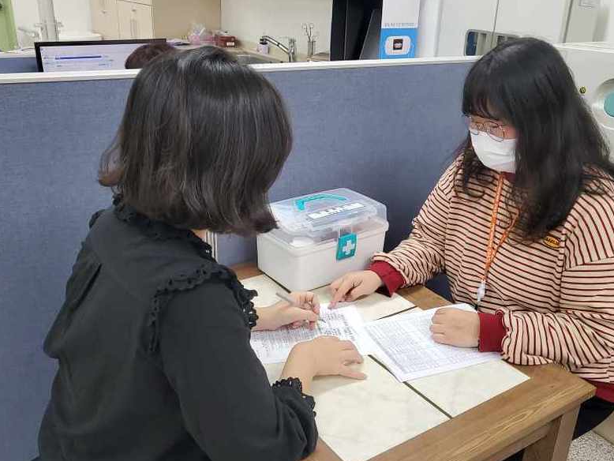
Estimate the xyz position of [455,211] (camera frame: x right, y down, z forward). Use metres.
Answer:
(0.35, -0.05, 1.34)

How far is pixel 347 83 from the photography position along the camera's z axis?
146 cm

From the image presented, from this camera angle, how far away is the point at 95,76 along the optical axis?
43.7 inches

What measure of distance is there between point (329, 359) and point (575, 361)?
47 cm

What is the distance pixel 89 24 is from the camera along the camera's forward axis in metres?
5.68

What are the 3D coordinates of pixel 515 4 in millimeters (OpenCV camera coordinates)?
(808, -875, 2187)

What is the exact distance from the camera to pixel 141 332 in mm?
722

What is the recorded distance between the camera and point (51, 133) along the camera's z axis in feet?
3.59

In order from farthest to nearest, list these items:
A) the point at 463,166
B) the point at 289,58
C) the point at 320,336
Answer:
the point at 289,58 → the point at 463,166 → the point at 320,336

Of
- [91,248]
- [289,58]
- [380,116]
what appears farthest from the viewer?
[289,58]

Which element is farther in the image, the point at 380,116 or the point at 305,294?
the point at 380,116

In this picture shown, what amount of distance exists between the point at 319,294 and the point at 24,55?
5.50 ft

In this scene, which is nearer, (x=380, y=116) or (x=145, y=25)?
(x=380, y=116)

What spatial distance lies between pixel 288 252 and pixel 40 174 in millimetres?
516

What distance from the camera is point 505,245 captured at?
1.21 meters

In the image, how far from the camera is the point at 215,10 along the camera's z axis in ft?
15.6

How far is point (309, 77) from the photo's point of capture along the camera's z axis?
138 centimetres

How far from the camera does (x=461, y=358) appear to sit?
3.46 feet

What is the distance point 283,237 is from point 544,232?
542mm

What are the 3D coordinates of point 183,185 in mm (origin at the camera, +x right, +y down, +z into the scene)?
(-160, -58, 747)

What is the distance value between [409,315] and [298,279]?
25cm

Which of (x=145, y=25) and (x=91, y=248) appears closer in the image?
(x=91, y=248)

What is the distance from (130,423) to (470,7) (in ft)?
7.28
